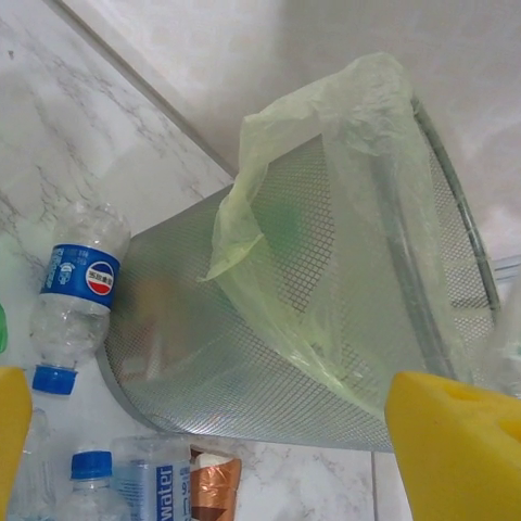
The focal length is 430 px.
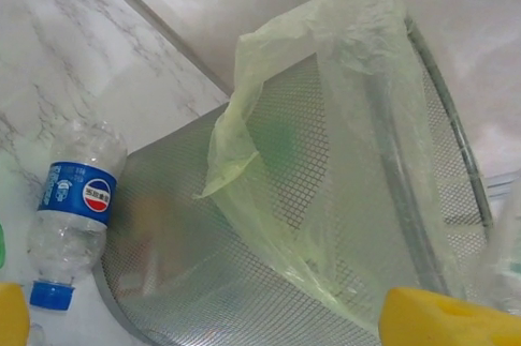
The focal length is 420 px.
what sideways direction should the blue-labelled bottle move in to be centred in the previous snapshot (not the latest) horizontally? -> right
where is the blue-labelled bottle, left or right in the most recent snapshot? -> left
